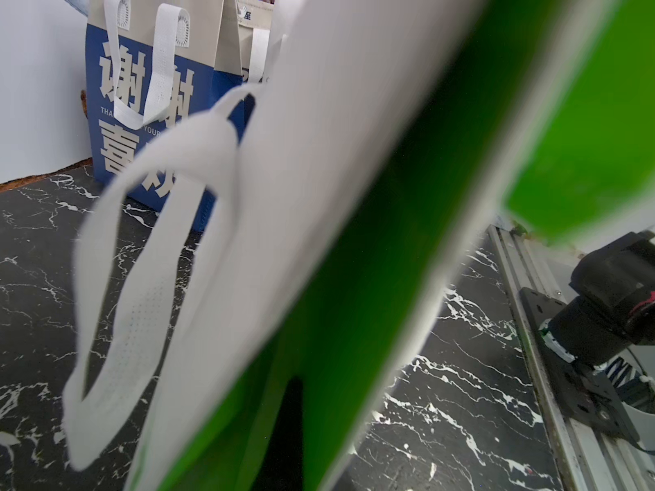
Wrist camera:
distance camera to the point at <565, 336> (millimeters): 375
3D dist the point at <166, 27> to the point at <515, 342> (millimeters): 545
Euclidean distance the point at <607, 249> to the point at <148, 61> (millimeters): 554
